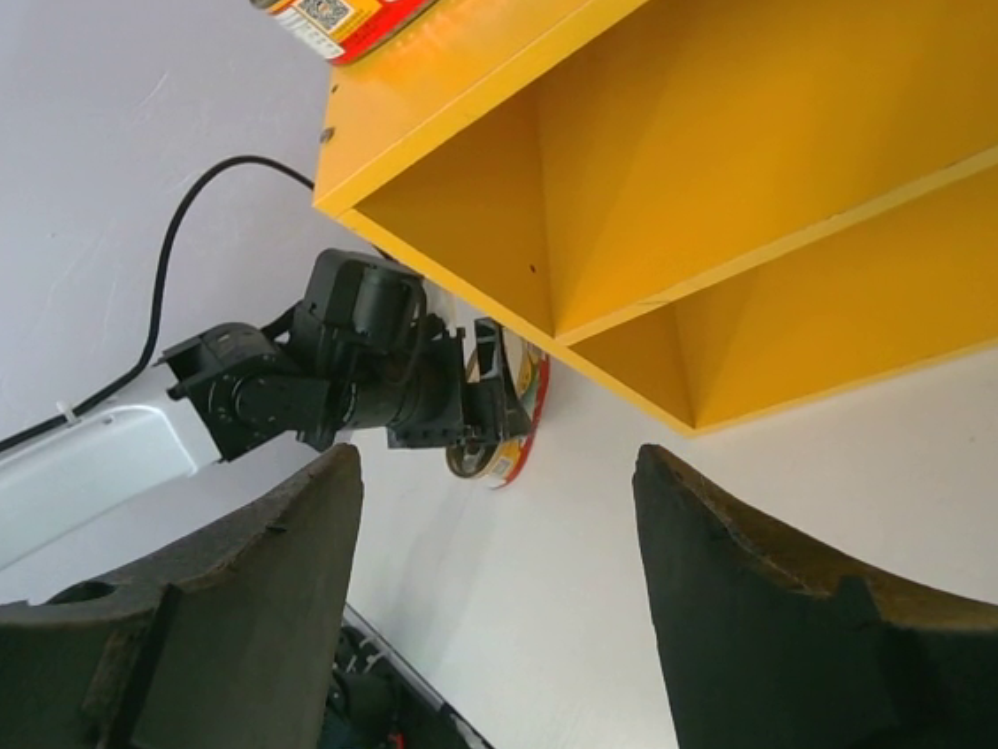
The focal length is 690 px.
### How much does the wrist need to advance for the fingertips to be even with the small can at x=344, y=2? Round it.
About 22 cm.

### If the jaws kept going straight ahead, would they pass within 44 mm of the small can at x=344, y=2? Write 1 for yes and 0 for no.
0

